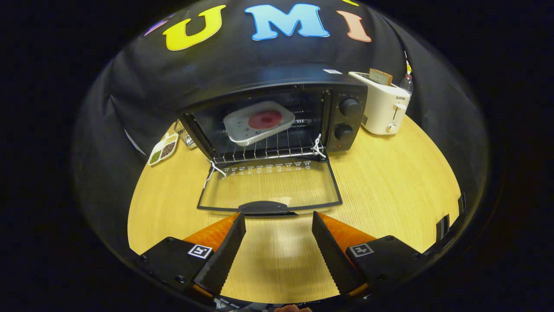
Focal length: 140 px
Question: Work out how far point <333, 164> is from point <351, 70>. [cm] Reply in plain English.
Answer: The distance from point <333, 164> to point <351, 70> is 61.7 centimeters.

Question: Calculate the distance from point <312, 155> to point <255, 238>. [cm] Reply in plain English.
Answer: Measured point to point, point <312, 155> and point <255, 238> are 20.4 centimeters apart.

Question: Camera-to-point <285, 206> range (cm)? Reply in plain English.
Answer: Point <285, 206> lies at roughly 21.3 centimeters from the camera.

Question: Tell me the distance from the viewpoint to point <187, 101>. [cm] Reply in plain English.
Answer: The picture puts point <187, 101> at a depth of 18.3 centimeters.

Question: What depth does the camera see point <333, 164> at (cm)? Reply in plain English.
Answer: The distance from the camera to point <333, 164> is 29.6 centimeters.

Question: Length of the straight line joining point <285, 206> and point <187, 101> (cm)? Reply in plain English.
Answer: Between point <285, 206> and point <187, 101>, the distance is 26.7 centimeters.

